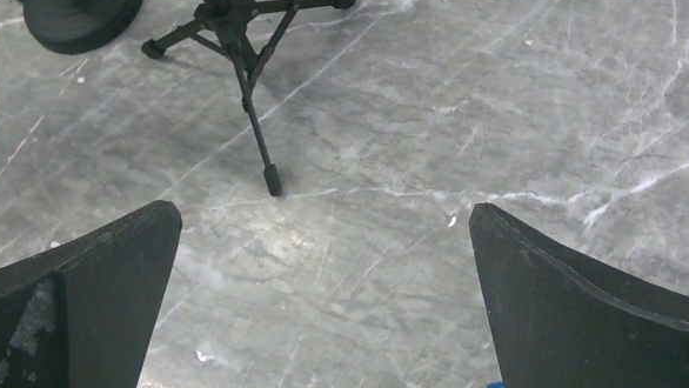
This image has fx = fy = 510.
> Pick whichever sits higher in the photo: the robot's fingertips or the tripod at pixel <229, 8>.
the tripod at pixel <229, 8>
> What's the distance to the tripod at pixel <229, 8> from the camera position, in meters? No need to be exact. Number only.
0.33
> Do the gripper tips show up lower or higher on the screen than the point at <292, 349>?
higher
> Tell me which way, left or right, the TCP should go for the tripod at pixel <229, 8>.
left
